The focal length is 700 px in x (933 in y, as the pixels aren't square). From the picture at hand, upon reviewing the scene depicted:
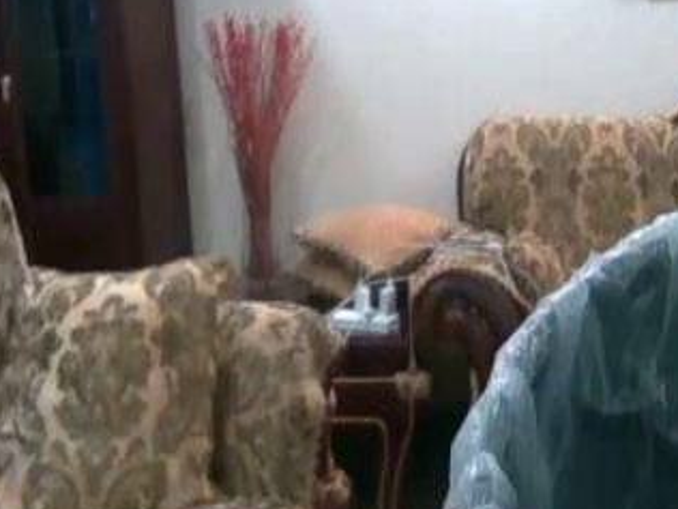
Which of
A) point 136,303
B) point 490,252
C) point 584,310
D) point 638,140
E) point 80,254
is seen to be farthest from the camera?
point 80,254

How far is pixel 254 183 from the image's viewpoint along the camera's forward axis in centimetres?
272.8

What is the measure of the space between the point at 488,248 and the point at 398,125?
0.849 metres

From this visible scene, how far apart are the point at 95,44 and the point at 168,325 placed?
1469 mm

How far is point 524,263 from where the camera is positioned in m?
1.976

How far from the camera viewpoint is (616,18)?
2.540m

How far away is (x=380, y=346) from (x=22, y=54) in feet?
5.132

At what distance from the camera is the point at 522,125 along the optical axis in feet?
7.888

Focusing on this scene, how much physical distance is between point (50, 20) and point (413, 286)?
153.1cm

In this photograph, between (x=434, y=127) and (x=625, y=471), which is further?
(x=434, y=127)

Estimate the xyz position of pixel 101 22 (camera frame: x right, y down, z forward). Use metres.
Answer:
(-0.805, -0.598, 2.593)

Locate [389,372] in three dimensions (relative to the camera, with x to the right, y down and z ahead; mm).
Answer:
(150, 255, 2004)

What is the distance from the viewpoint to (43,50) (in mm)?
2651

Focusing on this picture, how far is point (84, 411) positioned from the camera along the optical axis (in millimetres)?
1358

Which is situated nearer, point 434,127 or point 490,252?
point 490,252

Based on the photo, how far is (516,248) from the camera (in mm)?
2006

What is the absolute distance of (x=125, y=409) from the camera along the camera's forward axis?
134.7cm

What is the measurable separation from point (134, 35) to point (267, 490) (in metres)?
1.661

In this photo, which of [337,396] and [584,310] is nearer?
[584,310]

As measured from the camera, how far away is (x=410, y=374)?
6.294 feet

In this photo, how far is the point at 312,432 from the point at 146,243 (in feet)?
4.791

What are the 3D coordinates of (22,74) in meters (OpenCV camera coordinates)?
(-1.101, -0.473, 2.679)

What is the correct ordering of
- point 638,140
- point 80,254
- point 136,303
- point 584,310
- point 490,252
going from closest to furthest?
point 584,310 → point 136,303 → point 490,252 → point 638,140 → point 80,254
